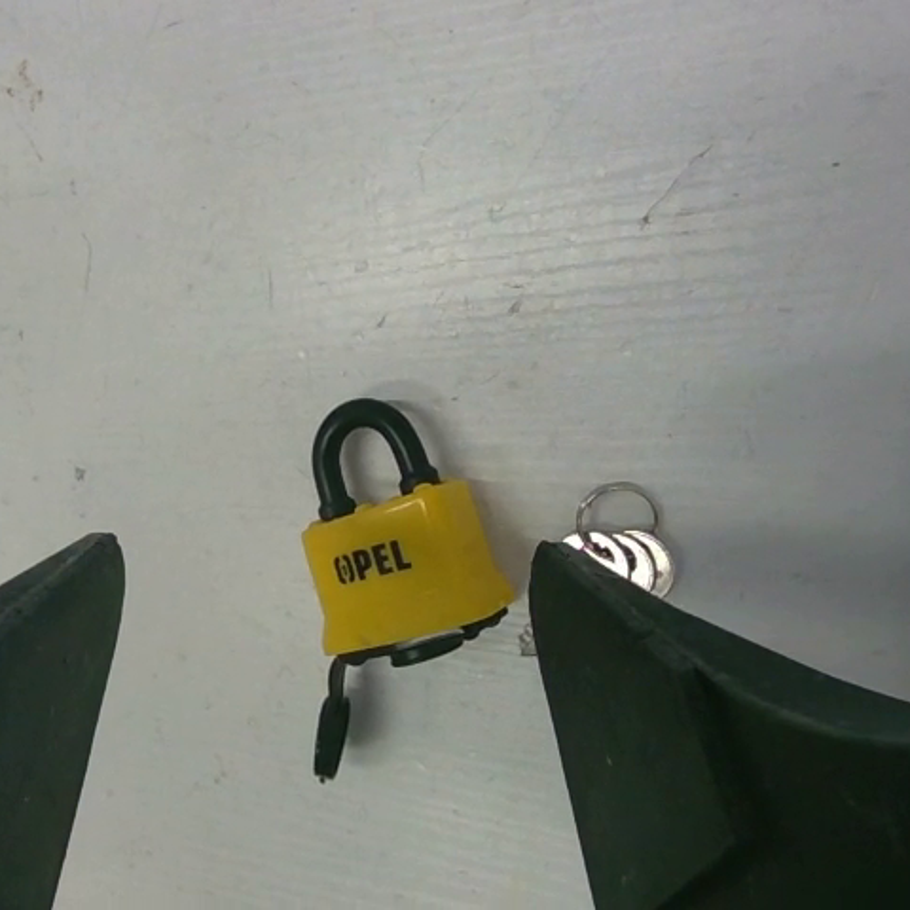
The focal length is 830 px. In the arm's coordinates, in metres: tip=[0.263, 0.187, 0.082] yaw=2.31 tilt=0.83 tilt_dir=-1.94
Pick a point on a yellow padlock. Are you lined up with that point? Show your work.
Yellow padlock: pixel (406, 560)
Spot straight below the gripper: (429, 499)
Gap right in the picture ≈ -0.004 m
Gap up in the picture ≈ -0.015 m
Picture right, in the arm's axes = (cos(yaw), sin(yaw)) = (cos(2.31), sin(2.31)) = (-0.674, 0.739)
Picture up, in the arm's axes = (-sin(yaw), cos(yaw)) = (-0.739, -0.674)
Move = gap right * picture right + gap up * picture up = -0.004 * (-0.674, 0.739) + (-0.015) * (-0.739, -0.674) = (0.014, 0.007) m
Goal = tip + move = (0.263, 0.187) + (0.014, 0.007) = (0.277, 0.194) m
Distance to move = sqrt(0.014^2 + 0.007^2) = 0.016 m
Lined up (within 0.02 m)? 0.016 < 0.02, so yes
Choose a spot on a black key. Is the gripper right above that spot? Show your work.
Black key: pixel (330, 721)
Spot straight below the gripper: (429, 499)
Gap right in the picture ≈ -0.029 m
Gap up in the picture ≈ -0.066 m
Picture right, in the arm's axes = (cos(yaw), sin(yaw)) = (cos(2.31), sin(2.31)) = (-0.674, 0.739)
Picture up, in the arm's axes = (-sin(yaw), cos(yaw)) = (-0.739, -0.674)
Move = gap right * picture right + gap up * picture up = -0.029 * (-0.674, 0.739) + (-0.066) * (-0.739, -0.674) = (0.068, 0.023) m
Goal = tip + move = (0.263, 0.187) + (0.068, 0.023) = (0.331, 0.210) m
Distance to move = sqrt(0.068^2 + 0.023^2) = 0.072 m
Lined up (within 0.02 m)? 0.072 >= 0.02, so no
